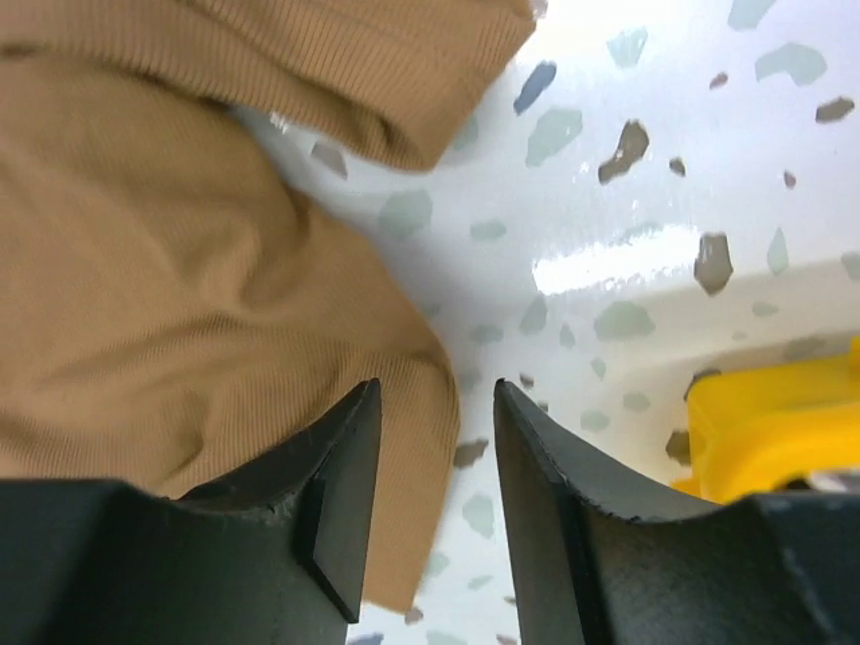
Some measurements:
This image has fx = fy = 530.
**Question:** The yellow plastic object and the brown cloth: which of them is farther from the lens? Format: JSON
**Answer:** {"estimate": "brown cloth"}

